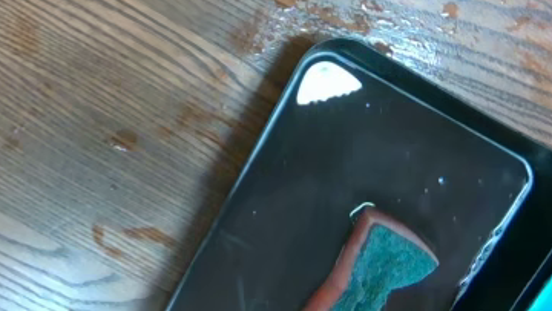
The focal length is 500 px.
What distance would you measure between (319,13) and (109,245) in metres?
0.198

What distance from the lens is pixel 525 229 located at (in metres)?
0.335

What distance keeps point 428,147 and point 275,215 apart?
0.348 feet

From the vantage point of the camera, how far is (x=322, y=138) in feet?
1.043

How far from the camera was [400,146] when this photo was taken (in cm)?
32.5

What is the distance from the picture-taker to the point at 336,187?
0.325 metres

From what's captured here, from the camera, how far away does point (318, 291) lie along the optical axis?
13.26 inches

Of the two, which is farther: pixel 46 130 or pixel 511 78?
pixel 511 78

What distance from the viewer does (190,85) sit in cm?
30.4

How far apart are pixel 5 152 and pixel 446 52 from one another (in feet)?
0.927

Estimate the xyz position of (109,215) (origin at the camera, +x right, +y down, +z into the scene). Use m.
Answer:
(-0.108, 0.039, 0.312)

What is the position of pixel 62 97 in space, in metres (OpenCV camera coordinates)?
(-0.132, -0.036, 0.294)

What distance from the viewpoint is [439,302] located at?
351 mm

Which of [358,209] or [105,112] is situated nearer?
[105,112]

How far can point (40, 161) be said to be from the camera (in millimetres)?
300

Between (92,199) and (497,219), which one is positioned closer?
(92,199)

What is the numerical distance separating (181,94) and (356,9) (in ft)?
0.387

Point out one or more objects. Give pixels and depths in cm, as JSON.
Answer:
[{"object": "sponge", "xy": [370, 294], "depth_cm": 34.0}]
